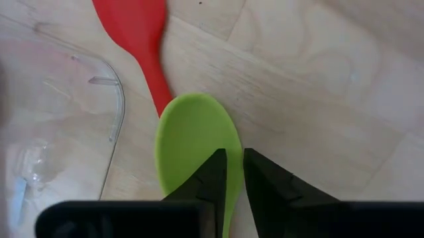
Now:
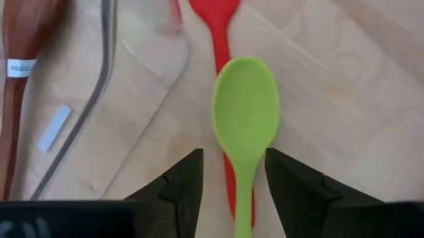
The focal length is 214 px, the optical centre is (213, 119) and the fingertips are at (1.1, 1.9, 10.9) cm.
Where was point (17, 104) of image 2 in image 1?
out of view
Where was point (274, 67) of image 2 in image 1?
[229, 94]
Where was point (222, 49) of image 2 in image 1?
[159, 86]
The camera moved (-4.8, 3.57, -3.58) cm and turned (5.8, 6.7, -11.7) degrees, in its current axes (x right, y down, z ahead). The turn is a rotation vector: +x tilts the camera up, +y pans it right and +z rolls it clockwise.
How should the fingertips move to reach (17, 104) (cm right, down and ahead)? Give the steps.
Match in image 1: out of view, so can't triangulate
Estimated depth ≈ 16.3 cm
Right of the camera ≈ -15.2 cm
Down from the camera ≈ -1.2 cm
From the fingertips = (right, down, depth) - fingertips = (-15.2, -1.2, 16.3) - (1.1, 1.9, 10.9) = (-16.3, -3.1, 5.4) cm
Would the fingertips close on that exact spot? no
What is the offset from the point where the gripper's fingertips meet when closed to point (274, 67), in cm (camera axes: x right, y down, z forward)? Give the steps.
Match in image 1: (229, 94)
Lens distortion: small
With the camera's turn undone = (229, 94) rotated by (-5.8, -6.7, 11.7) degrees = (207, 117)
Disparity in x = 207 - 274 = -67 px
Pixels from centre = 207 - 213 = -6 px
Depth = (focal length * move right - pixels from centre * move ahead) / disparity = (214 * (-4.8) - (-6) * (-3.58)) / (-67) = (-1027.2 - 21.48) / (-67) = -1048.68 / (-67) = 15.7 cm
Right of the camera = (x - centre x) * depth / focal length = (274 - 213) * 15.7 / 214 = 4.5 cm
Down from the camera = (y - centre y) * depth / focal length = (67 - 119) * 15.7 / 214 = -3.8 cm
From the fingertips = (right, down, depth) - fingertips = (4.5, -3.8, 15.7) - (1.1, 1.9, 10.9) = (3.4, -5.7, 4.8) cm
Would the fingertips close on that exact spot? no
